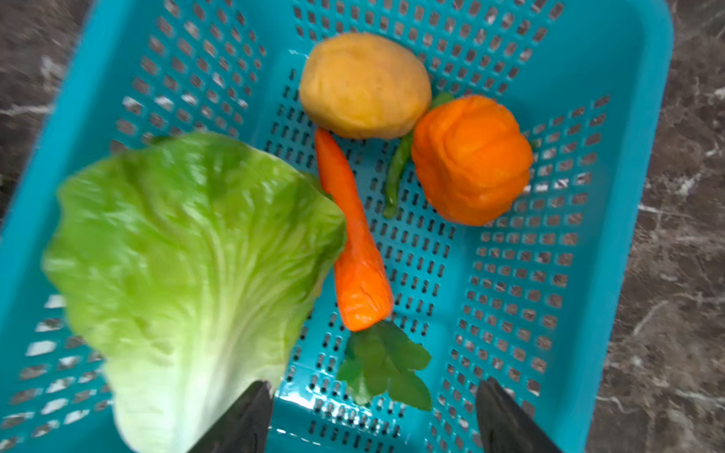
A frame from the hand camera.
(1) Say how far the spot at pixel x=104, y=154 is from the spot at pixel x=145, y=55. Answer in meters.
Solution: 0.050 metres
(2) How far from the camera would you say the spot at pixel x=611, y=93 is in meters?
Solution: 0.150 metres
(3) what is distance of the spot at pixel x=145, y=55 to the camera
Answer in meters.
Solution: 0.147 metres
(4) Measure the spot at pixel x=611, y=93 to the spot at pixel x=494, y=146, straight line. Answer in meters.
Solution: 0.063 metres
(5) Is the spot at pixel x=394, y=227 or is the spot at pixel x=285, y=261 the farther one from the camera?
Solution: The spot at pixel x=394, y=227
